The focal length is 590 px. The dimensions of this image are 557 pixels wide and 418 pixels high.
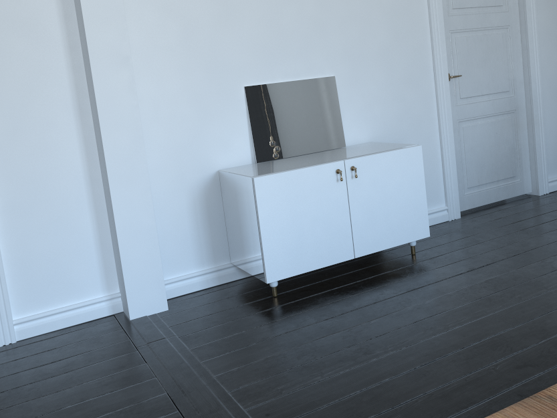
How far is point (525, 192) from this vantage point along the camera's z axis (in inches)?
202

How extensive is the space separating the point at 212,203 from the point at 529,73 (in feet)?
9.88

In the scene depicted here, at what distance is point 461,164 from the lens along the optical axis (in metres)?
4.76

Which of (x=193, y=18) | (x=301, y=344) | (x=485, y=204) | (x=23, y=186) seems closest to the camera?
(x=301, y=344)

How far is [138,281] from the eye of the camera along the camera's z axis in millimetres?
3432

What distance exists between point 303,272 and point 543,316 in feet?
4.27

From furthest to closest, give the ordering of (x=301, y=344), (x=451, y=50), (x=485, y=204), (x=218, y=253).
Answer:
(x=485, y=204)
(x=451, y=50)
(x=218, y=253)
(x=301, y=344)

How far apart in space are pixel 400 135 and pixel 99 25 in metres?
2.30

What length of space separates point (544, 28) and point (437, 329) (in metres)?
3.37

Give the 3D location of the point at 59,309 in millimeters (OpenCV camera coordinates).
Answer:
(-1241, 562, 3439)

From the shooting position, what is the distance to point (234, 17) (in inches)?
145

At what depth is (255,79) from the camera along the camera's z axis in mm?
3797

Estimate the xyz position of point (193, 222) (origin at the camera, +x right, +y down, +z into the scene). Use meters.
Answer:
(-0.53, 0.08, 3.74)

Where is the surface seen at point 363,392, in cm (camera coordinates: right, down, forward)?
(33, 71, 238)

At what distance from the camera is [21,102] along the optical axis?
320cm

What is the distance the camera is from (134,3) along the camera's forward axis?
339 centimetres

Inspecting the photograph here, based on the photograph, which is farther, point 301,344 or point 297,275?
point 297,275

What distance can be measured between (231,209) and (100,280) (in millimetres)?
871

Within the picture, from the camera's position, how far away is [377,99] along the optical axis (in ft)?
13.9

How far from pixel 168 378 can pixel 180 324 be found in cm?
62

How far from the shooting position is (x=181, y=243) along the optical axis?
3726 mm

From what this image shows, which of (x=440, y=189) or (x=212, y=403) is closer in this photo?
(x=212, y=403)
